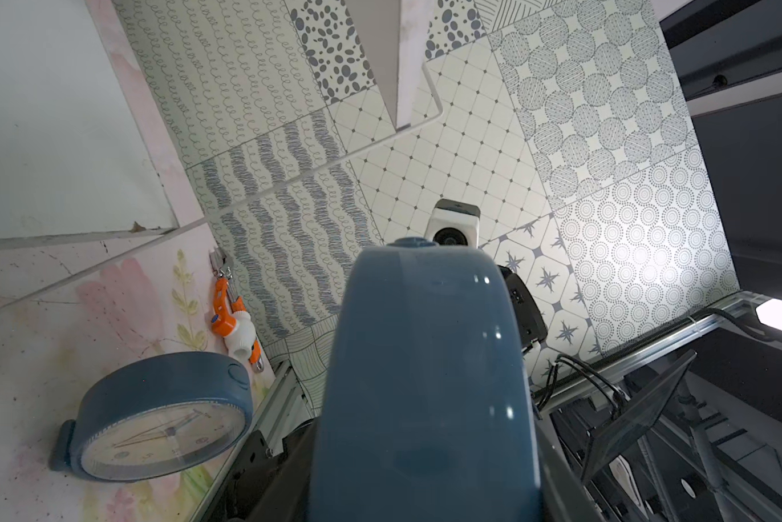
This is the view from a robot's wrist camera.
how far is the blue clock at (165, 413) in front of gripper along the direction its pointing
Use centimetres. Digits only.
13.1
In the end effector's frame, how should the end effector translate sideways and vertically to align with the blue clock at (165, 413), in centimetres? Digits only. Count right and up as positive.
[-19.0, -16.2]
